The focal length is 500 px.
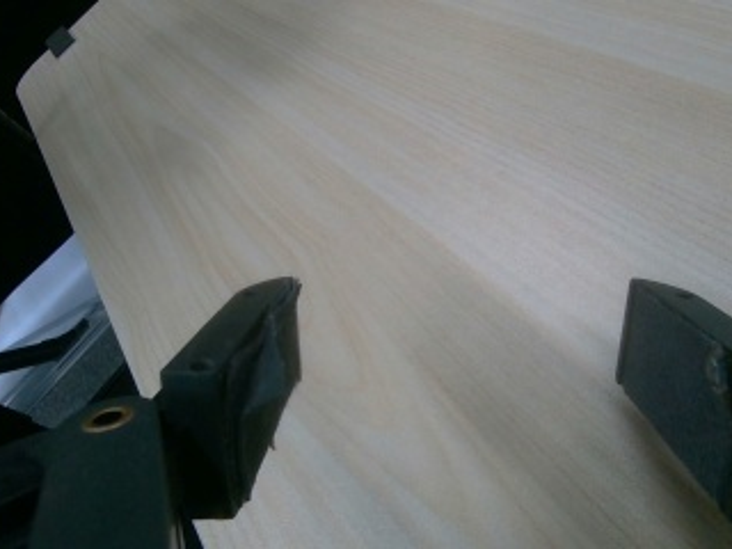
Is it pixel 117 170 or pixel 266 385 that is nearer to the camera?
pixel 266 385

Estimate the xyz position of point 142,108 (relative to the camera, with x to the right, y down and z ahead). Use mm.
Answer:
(-126, -95, 295)

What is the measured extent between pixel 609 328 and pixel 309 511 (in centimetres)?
9.6

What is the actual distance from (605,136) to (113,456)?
14.3 cm

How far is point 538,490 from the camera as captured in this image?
0.372 ft

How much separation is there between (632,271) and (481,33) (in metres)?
0.112

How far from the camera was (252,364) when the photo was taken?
0.077m

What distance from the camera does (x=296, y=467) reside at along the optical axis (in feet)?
0.491

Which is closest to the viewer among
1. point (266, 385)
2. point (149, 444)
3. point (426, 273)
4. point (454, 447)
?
point (149, 444)

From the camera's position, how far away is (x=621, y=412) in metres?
0.111

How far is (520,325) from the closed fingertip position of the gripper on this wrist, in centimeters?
3.2

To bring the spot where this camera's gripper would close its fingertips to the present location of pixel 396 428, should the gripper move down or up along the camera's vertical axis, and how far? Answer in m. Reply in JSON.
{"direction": "down", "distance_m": 0.037}

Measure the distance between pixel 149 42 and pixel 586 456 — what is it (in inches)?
13.66

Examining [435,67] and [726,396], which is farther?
[435,67]

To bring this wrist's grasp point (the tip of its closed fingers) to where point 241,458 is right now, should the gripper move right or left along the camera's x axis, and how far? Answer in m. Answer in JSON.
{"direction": "left", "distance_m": 0.037}

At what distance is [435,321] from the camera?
14.6 centimetres

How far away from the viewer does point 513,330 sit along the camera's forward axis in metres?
0.132

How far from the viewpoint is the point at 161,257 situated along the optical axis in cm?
22.7

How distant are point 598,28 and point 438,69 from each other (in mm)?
58

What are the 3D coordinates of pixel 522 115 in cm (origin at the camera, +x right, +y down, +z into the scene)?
(5.2, -5.3, 16.0)

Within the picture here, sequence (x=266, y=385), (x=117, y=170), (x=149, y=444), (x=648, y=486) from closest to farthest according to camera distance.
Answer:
(x=149, y=444), (x=266, y=385), (x=648, y=486), (x=117, y=170)

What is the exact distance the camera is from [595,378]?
0.383 feet

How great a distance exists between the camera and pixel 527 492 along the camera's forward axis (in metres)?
0.115

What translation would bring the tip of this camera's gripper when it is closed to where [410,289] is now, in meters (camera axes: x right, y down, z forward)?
(-0.005, -0.002, 0.044)

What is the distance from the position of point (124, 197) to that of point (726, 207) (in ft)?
0.847

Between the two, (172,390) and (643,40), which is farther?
(643,40)

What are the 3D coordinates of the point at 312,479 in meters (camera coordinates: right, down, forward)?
(-0.015, 0.059, 0.145)
